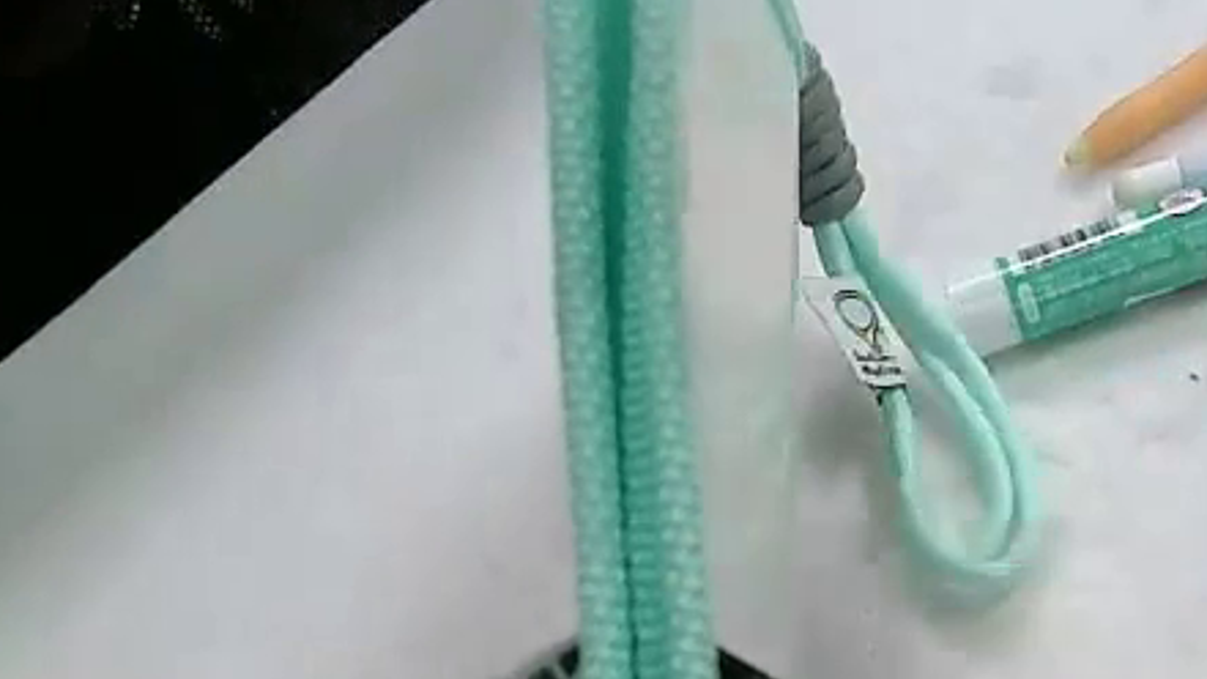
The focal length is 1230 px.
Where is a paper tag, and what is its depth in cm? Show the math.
Position in the image: (841, 302)
Opposite edges: (825, 277), (898, 387)
Apparent span = √((898 - 825)² + (387 - 277)²) = 132 px
Real span ≈ 2.9 cm
Depth = focal length · real span / apparent span = 1230 · 2.9 / 132 = 27.0 cm
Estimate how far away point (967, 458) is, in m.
0.267
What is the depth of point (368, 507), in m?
0.336
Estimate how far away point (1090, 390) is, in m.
0.265
